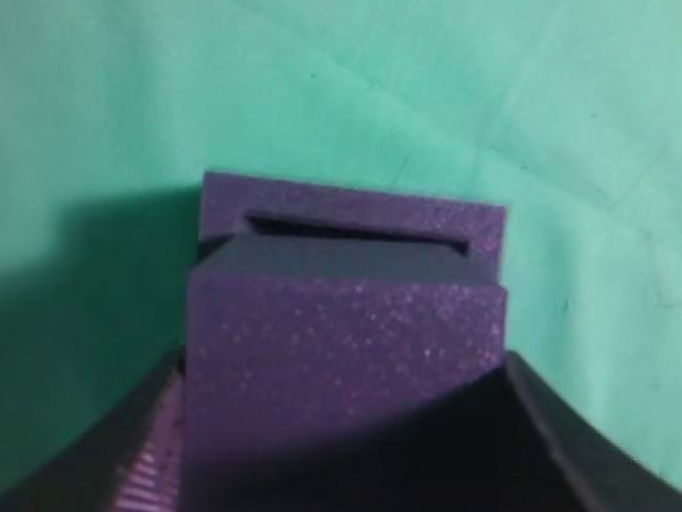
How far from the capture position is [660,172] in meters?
0.240

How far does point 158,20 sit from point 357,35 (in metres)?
0.080

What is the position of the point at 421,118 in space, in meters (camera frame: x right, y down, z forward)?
(0.032, -0.055, 0.242)

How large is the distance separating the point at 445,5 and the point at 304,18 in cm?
5.6

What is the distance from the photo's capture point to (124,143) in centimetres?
24.8

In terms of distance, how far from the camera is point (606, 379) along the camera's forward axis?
0.249 m

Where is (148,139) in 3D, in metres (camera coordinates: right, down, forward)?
(-0.078, -0.047, 0.247)

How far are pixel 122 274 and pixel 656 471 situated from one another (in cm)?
22.8

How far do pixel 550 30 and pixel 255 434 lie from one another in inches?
7.90

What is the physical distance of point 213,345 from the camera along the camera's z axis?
0.343ft

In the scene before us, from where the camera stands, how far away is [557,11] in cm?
23.6

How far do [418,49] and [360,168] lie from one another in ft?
0.171

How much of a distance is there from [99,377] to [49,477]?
19.3cm

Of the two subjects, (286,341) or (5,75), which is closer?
(286,341)

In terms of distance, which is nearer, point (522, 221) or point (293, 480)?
point (293, 480)

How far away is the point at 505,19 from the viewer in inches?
9.35

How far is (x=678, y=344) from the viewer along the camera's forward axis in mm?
246

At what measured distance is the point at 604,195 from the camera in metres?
0.242

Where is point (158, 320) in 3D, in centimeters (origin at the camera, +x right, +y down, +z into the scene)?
(-7.5, 2.6, 25.4)

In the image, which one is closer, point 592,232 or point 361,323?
point 361,323

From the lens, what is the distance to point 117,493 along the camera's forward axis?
0.077 metres
